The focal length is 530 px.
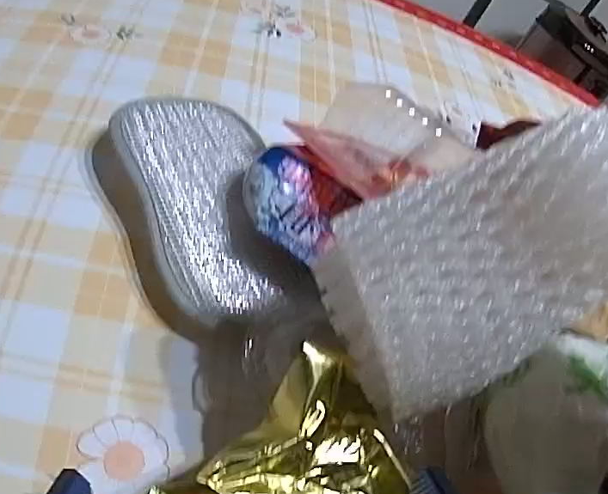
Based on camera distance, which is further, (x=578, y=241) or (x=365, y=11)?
(x=365, y=11)

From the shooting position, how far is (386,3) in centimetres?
56.6

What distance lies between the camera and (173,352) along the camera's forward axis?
23.3cm

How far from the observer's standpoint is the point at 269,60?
402 mm

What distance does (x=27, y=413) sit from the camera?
0.192 metres

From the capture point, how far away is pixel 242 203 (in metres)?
0.275

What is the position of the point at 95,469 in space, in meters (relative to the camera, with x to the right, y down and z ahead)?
(-0.085, 0.089, 0.189)

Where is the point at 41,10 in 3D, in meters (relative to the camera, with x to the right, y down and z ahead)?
(-0.200, -0.199, 0.357)

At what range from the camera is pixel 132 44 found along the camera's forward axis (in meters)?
0.361

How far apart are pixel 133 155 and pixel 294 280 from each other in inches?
4.14

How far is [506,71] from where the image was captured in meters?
0.577

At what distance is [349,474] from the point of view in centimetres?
18.2

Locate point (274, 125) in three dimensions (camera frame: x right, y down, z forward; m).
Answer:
(-0.019, -0.083, 0.354)

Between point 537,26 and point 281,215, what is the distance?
4.280 feet

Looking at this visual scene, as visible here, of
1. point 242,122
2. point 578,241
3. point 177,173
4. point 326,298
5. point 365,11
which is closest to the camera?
point 578,241

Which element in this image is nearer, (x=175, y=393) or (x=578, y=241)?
(x=578, y=241)

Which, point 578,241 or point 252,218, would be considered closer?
point 578,241

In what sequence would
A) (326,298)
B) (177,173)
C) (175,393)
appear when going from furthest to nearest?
(177,173) > (175,393) > (326,298)

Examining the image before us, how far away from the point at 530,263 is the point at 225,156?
184mm

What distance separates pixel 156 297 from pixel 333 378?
0.108 meters

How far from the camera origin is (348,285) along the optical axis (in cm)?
17.0

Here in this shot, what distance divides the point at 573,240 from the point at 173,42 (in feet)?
1.070

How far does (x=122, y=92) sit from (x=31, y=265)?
0.145 meters
